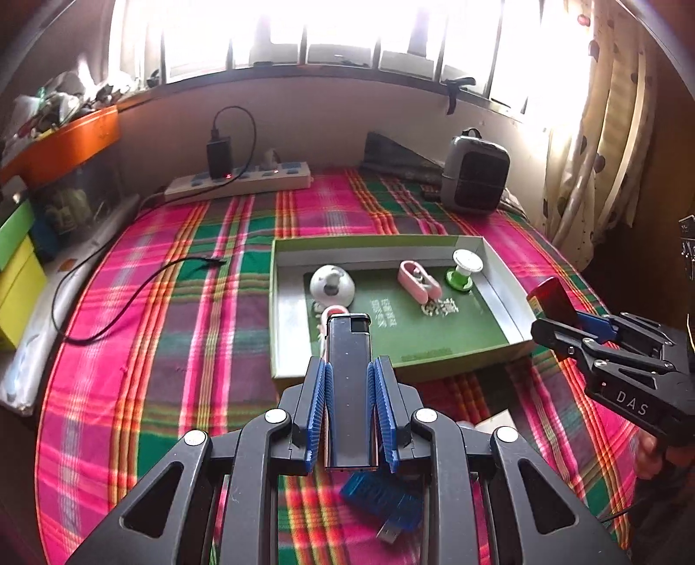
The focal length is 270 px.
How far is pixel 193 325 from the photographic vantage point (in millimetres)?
212

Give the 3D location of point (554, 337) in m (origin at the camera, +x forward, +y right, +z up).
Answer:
(0.132, 0.132, -0.026)

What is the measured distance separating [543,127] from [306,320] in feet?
2.613

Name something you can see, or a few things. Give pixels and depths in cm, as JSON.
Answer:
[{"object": "black lighter", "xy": [349, 382], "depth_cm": 11.4}, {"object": "green tray", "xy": [438, 370], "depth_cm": 18.2}, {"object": "red bottle", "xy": [554, 300], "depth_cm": 14.4}, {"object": "plaid cloth", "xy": [173, 347], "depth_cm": 19.3}, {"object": "blue USB stick", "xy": [382, 500], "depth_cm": 12.2}]

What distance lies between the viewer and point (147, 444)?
5.18 inches

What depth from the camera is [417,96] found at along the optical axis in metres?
0.421

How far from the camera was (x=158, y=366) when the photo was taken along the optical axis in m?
0.178

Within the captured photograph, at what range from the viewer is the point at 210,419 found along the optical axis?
0.516 feet

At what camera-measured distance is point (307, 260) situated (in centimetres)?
26.8

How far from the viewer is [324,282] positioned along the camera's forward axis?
0.228 metres

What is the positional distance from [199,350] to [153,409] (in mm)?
65

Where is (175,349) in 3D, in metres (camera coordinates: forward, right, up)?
(0.192, -0.146, -0.046)

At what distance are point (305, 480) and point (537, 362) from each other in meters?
0.234

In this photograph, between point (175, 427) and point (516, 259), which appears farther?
point (516, 259)

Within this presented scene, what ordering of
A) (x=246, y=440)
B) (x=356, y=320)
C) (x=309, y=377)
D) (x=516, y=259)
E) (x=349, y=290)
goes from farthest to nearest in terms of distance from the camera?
(x=516, y=259) → (x=349, y=290) → (x=356, y=320) → (x=309, y=377) → (x=246, y=440)

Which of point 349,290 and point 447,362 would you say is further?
point 349,290

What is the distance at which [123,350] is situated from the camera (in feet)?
0.591

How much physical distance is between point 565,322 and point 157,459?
0.300 meters
